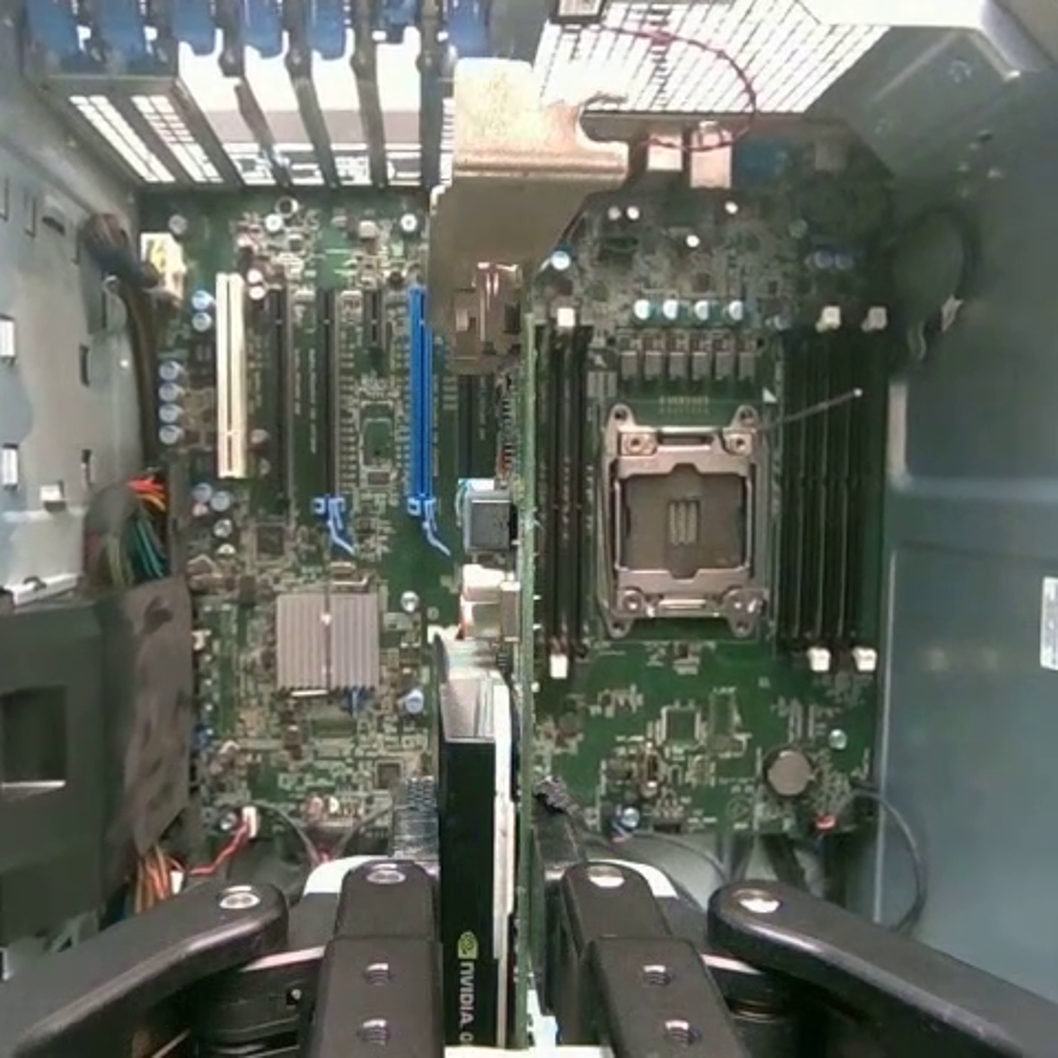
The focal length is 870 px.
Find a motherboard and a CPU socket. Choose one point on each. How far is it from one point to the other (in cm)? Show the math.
Motherboard: pixel (702, 452), depth ≈ 38.0 cm
CPU socket: pixel (684, 541), depth ≈ 38.4 cm
Gap in the image plane ≈ 3.9 cm
Depth gap = 38.4 - 38.0 = 0.4 cm
Total distance = sqrt(gap in the image plane^2 + depth gap^2) = sqrt(3.9^2 + 0.4^2) = 3.9 cm
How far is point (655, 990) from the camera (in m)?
0.079
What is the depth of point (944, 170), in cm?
32.2
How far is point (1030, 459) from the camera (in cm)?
29.4
